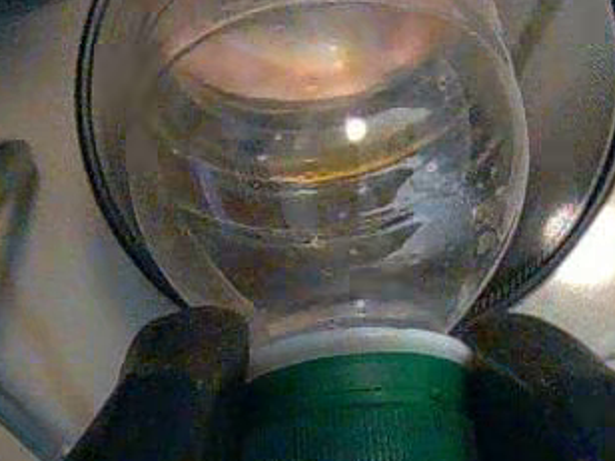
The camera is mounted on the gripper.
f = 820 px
> Is point column 196, row 258 out past 19 centimetres from the camera? Answer yes or no.
No.
> Length of the straight line joining point column 92, row 352 and point column 196, row 220 (cm)? Roughly is fine. Don't use digits.
Fifty-one centimetres.
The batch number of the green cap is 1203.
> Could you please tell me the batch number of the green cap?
The batch number of the green cap is 1203.
> Q: distance between the green cap @ column 354, row 458 and point column 580, row 412 (cm)? Roughly is fine. Don't use digits.
Two centimetres.
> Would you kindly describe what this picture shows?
A close-up view shows two dark gripper fingers on either side of a clear plastic bottle with a green cap, with a pale, blurry background behind it.
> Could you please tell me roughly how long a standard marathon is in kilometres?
About 42 kilometres.
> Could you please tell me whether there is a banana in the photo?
No, there isn't.
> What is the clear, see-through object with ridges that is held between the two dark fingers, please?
It appears to be a clear plastic bottle.
